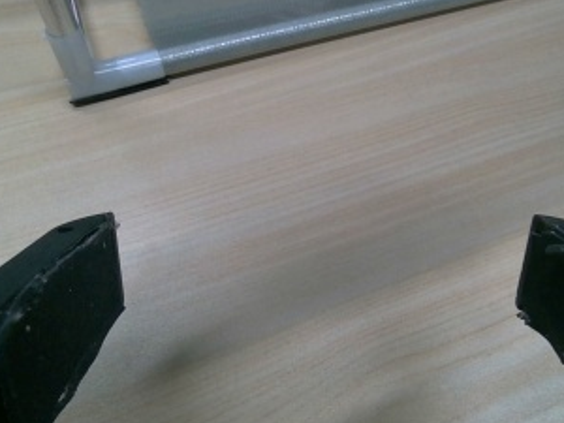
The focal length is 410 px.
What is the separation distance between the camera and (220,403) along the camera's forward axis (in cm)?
10.7

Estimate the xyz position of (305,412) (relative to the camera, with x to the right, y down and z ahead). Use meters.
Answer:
(0.006, 0.053, 0.107)

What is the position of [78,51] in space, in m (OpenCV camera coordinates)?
(-0.072, -0.056, 0.142)

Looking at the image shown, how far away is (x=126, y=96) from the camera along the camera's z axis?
161 millimetres

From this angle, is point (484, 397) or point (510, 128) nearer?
point (484, 397)

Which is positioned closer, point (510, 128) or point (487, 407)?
point (487, 407)

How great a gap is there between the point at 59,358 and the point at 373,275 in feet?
0.292

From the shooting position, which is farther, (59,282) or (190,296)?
(190,296)

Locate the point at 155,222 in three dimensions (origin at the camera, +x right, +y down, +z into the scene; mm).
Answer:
(-42, 4, 134)

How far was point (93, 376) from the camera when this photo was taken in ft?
0.358

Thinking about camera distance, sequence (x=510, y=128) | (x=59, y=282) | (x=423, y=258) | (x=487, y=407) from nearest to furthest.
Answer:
(x=59, y=282) < (x=487, y=407) < (x=423, y=258) < (x=510, y=128)

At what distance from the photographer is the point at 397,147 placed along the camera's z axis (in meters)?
0.154

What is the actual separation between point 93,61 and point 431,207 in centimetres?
13.3

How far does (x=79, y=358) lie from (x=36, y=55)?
0.152 meters

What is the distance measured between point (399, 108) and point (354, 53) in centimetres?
3.6

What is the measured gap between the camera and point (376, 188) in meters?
0.144

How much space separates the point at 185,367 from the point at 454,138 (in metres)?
0.126

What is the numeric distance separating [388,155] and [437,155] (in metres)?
0.019

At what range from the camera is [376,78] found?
0.567 feet

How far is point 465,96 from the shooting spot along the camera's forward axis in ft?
0.556

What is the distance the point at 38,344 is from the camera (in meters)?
0.062

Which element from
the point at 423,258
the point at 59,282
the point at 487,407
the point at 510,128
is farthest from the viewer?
the point at 510,128

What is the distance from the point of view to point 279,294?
0.404 ft
